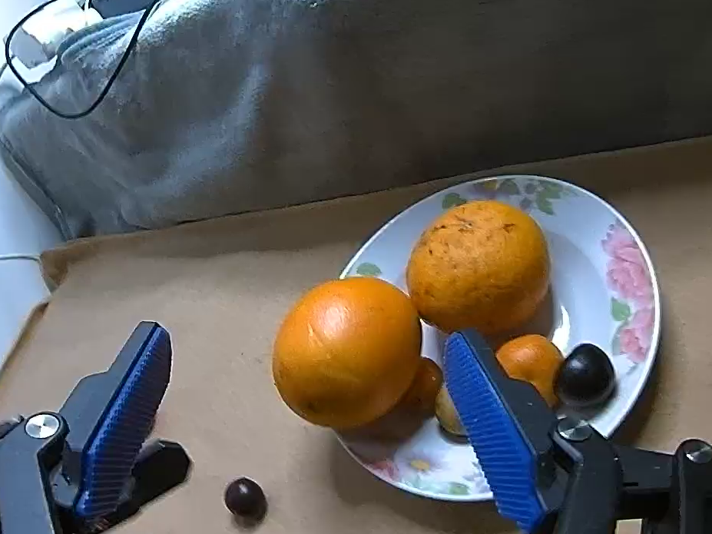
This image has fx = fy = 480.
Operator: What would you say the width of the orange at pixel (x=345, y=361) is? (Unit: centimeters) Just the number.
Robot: 6.2
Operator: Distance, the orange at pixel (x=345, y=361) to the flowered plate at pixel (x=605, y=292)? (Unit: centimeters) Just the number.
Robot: 13.1
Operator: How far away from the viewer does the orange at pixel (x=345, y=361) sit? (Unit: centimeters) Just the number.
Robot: 17.6
